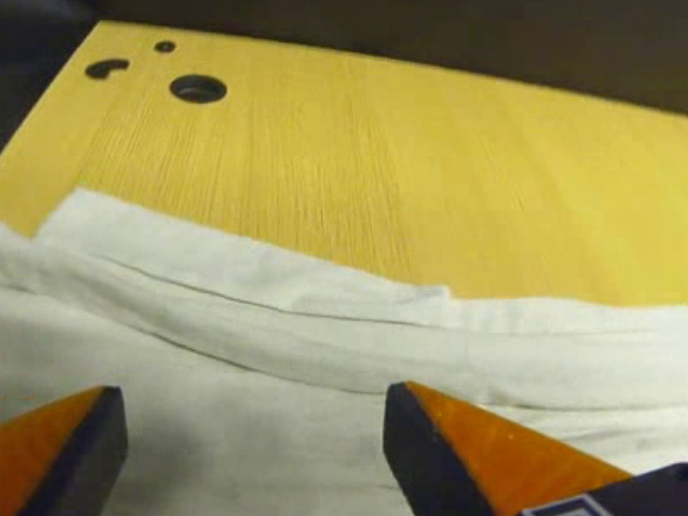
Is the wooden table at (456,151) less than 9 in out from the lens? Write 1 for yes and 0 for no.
0
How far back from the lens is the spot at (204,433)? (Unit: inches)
9.6 in
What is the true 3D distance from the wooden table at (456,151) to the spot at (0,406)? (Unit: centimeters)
44.3 cm
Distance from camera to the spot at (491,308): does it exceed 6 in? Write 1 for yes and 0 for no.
1
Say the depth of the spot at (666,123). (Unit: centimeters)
72.6 cm
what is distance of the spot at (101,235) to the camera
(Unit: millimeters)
317 mm
